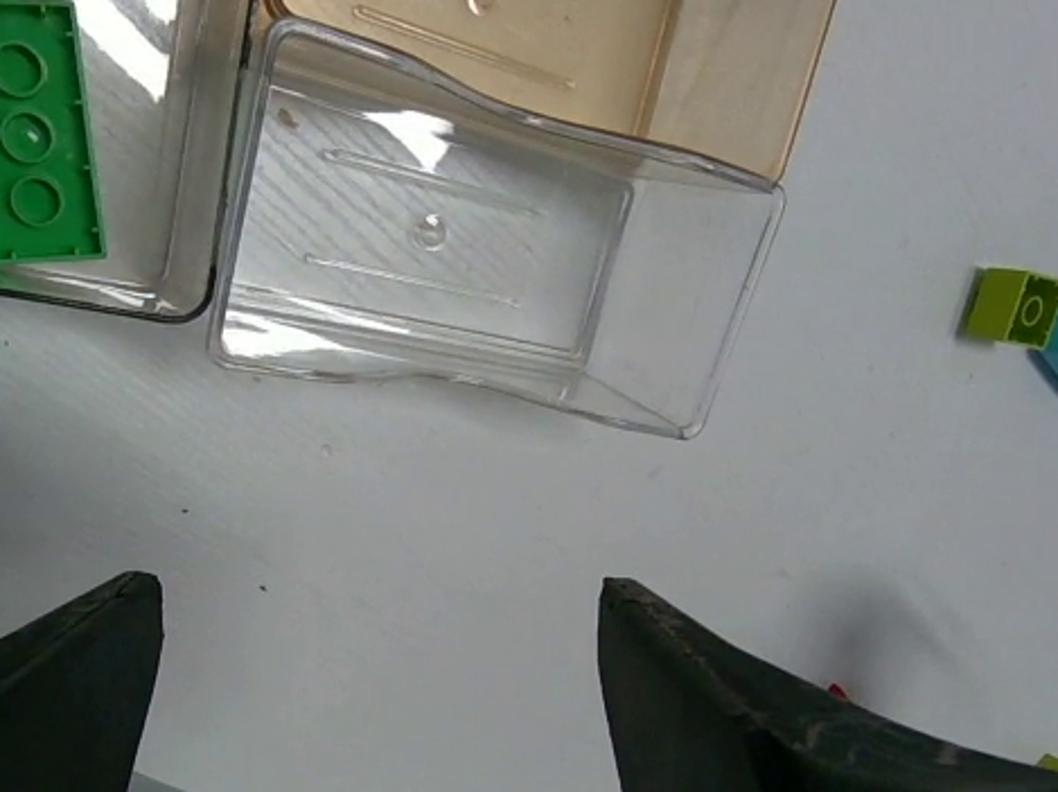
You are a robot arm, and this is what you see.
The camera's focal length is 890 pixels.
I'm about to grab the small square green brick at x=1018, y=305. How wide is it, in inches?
approximately 1.6 in
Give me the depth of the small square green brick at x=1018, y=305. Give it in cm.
approximately 39.0 cm
